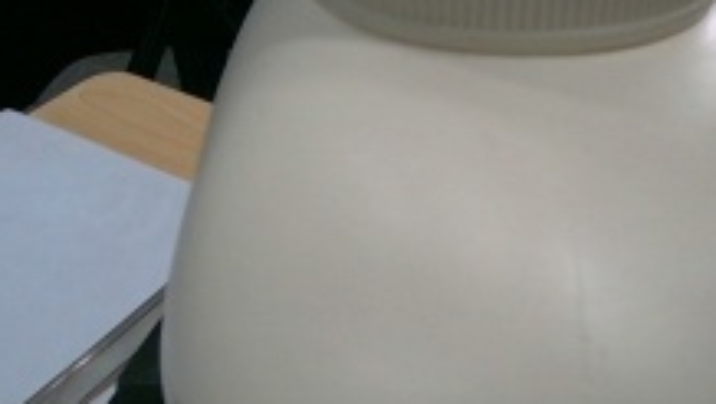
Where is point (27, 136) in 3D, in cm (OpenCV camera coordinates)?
(-19.0, -3.7, 42.8)

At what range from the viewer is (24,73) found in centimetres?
136.2

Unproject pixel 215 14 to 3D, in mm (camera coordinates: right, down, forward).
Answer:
(-271, -356, 1420)

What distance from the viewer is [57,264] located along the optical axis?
346 mm

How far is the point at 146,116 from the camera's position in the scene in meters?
0.47

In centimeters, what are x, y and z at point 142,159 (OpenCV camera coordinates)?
(-12.6, -2.4, 43.2)

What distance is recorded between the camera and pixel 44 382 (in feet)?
0.96

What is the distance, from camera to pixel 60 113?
477 mm

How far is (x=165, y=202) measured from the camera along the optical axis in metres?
0.38

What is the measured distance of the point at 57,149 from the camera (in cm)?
41.8

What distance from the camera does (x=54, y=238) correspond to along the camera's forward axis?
14.20 inches

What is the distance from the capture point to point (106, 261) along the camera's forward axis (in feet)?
1.14
